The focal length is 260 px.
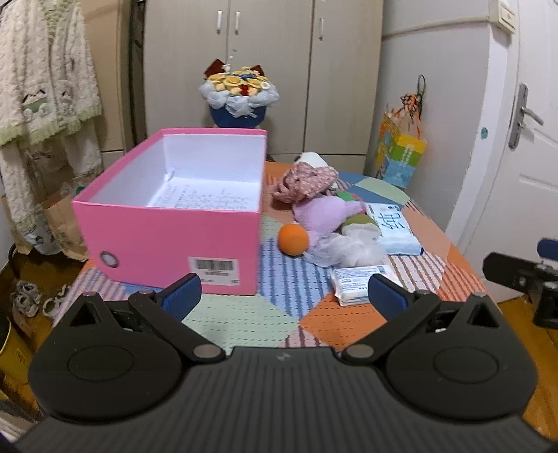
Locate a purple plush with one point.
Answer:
[324,214]

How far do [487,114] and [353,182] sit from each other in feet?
1.539

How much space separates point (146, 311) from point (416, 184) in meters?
0.981

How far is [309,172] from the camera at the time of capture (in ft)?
1.362

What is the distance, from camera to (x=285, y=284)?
11.66 inches

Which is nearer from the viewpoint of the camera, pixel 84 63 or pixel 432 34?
pixel 432 34

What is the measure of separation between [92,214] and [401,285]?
367 millimetres

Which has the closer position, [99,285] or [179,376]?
[179,376]

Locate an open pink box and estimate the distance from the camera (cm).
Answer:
(167, 237), 22.9 cm

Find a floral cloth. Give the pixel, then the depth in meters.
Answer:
(309, 181), 0.386 meters

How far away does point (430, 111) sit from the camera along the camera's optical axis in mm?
737

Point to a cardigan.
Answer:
[45,90]

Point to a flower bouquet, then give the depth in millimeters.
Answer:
[239, 94], 729 millimeters

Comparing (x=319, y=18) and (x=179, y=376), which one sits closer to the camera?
(x=179, y=376)

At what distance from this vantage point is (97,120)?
0.952 m

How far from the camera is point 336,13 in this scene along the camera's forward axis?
817mm

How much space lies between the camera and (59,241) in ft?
2.780

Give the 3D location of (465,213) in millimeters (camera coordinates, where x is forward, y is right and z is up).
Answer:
(682, 598, 35)

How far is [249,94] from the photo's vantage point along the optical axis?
74.0 centimetres

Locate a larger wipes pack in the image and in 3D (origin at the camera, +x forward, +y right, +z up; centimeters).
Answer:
(396, 230), at (37.4, 18.0, -0.7)

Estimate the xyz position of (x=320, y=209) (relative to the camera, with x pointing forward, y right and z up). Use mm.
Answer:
(372, 59, 24)

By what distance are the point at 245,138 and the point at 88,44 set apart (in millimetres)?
985

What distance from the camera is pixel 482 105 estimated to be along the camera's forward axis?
1.640 feet
